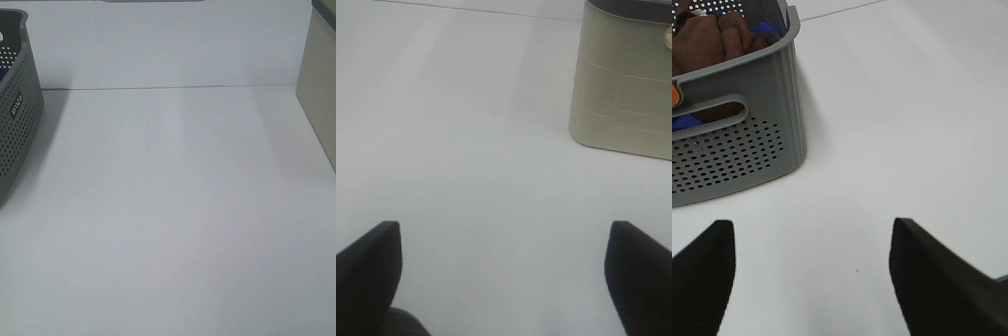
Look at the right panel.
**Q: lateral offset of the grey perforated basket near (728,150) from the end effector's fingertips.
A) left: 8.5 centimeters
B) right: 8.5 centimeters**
A

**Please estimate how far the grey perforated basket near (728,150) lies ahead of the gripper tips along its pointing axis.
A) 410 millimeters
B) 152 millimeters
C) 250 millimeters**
C

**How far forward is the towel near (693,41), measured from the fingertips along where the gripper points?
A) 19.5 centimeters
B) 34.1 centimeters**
B

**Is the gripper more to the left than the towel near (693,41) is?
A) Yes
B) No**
B

